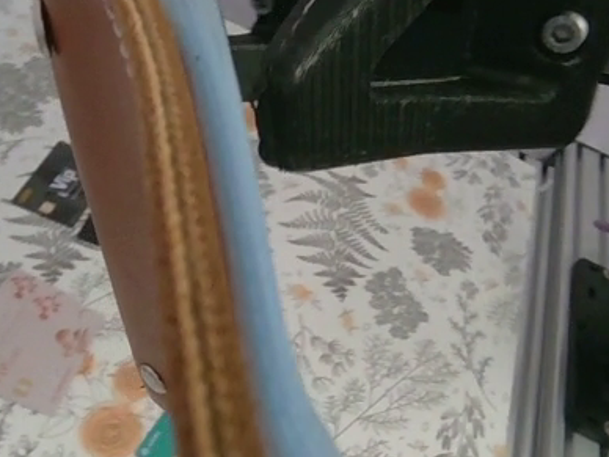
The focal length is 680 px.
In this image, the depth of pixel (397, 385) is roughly 21 in.
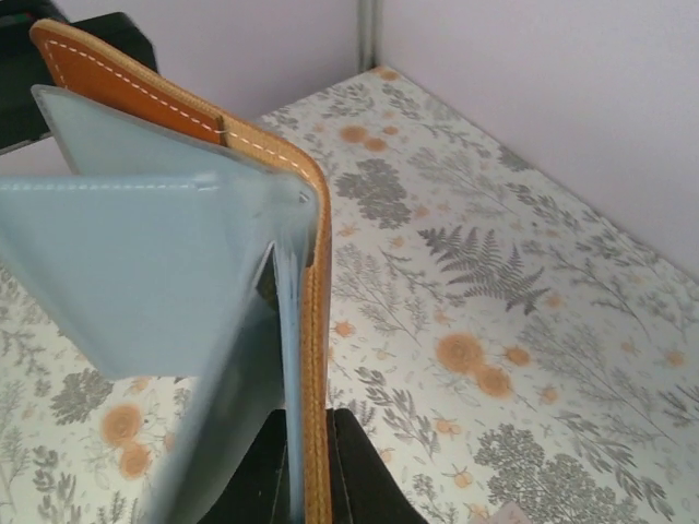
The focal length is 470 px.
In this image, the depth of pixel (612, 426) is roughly 17 in.
